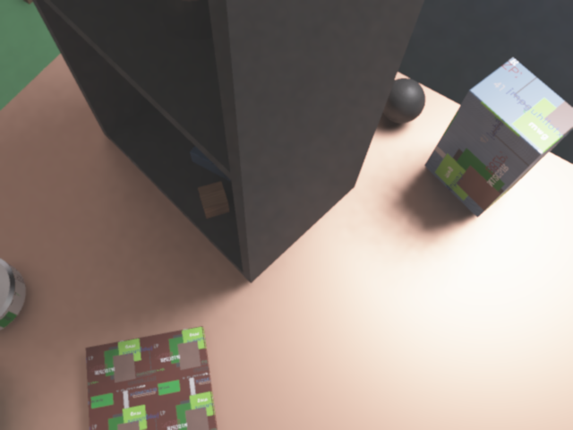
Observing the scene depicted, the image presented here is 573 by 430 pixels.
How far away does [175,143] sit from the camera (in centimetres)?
65.3

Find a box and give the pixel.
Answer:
(499, 136)

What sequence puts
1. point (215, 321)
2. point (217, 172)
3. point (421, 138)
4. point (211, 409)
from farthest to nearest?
point (421, 138)
point (217, 172)
point (215, 321)
point (211, 409)

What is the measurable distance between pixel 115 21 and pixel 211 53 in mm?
83

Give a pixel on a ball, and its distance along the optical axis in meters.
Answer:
(405, 101), 0.645 meters

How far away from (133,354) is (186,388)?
67 mm

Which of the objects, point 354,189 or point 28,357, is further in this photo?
point 354,189

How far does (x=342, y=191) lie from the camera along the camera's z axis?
617mm

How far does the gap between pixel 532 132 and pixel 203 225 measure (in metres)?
0.366

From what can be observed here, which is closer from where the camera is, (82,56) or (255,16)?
(255,16)

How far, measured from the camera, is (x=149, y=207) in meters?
0.632

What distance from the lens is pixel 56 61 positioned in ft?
2.327

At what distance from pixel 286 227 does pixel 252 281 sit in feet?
0.315

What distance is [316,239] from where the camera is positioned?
24.58 inches

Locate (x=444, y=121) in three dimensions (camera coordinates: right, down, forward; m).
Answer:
(0.213, -0.126, 0.697)

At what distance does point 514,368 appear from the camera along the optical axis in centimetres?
57.5

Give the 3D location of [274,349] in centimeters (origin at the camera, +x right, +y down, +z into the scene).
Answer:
(-1.3, 14.9, 57.2)

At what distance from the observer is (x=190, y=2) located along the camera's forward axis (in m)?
0.371

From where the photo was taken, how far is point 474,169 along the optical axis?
1.938ft

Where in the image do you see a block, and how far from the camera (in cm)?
[213, 199], 59.5 cm
